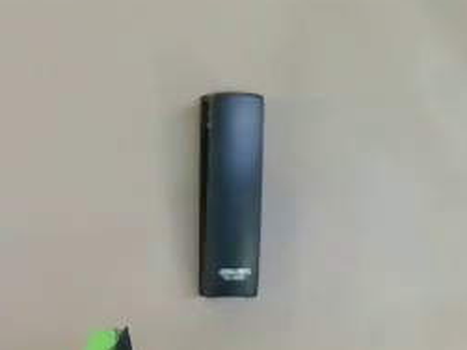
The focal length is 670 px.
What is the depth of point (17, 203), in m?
0.373
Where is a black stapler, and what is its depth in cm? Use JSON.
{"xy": [231, 220], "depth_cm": 35.3}
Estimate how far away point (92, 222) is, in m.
0.381
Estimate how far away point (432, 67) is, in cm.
44.0
